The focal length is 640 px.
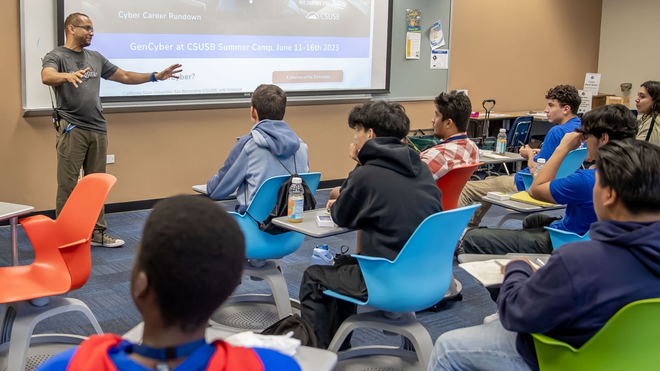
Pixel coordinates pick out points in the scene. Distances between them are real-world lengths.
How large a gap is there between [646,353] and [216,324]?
2199 millimetres

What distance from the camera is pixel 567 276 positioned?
5.27ft

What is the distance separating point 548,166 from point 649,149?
1.83 m

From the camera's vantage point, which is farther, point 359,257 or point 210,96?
point 210,96

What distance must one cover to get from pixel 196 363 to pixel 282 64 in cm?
548

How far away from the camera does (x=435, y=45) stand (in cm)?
744

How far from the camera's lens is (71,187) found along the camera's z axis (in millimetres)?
4689

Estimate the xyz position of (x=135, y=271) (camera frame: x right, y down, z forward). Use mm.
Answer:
(-310, 136, 1017)

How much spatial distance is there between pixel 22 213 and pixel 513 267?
217cm

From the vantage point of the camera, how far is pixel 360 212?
2515 millimetres

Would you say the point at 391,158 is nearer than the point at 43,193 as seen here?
Yes

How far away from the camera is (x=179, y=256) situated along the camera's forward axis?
984mm

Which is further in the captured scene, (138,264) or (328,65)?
(328,65)

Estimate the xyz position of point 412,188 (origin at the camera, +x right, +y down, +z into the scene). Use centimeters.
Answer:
(32, 1, 249)

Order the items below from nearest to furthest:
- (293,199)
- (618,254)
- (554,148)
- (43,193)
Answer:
(618,254) → (293,199) → (554,148) → (43,193)

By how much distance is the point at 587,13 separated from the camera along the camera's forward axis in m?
9.11

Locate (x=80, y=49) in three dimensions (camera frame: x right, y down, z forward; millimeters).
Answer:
(-1816, -991, 4694)

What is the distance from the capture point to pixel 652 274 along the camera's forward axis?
5.34 ft

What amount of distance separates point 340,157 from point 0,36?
3.50m

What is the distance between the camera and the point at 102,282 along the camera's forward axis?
13.1 ft

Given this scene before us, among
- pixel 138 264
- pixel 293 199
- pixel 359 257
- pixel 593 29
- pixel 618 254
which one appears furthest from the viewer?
pixel 593 29

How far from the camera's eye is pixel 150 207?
5925mm

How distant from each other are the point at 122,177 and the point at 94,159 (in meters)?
0.84
